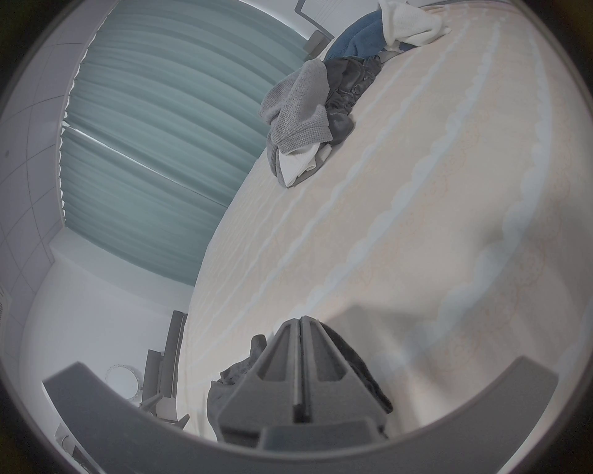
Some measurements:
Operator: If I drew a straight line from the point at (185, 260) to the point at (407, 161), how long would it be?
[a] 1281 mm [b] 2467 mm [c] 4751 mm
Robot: b
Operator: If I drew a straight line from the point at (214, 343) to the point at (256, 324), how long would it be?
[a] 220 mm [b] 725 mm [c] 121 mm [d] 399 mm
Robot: a
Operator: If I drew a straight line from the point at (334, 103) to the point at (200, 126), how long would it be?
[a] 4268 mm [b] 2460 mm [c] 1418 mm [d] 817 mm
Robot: c
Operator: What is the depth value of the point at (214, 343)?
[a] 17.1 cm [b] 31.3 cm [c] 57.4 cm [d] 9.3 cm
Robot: b
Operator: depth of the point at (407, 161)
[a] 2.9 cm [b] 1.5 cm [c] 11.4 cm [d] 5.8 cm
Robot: c
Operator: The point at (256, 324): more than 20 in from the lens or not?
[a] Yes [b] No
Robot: b
